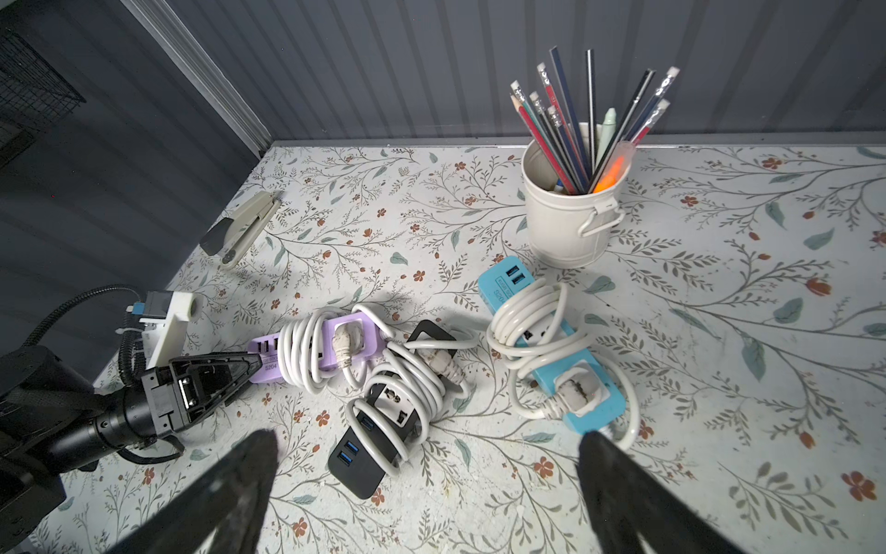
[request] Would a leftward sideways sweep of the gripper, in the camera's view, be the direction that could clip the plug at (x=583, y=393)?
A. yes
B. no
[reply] B
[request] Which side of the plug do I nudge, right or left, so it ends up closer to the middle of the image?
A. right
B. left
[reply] A
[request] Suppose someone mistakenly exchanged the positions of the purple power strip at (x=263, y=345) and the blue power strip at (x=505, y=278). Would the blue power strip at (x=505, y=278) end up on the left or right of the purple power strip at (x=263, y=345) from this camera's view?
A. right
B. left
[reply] B
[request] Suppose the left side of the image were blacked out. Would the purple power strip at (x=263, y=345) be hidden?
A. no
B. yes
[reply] B
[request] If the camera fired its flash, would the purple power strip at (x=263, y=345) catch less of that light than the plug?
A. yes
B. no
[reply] A
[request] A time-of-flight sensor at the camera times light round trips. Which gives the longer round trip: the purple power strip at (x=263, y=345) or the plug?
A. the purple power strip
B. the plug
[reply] A
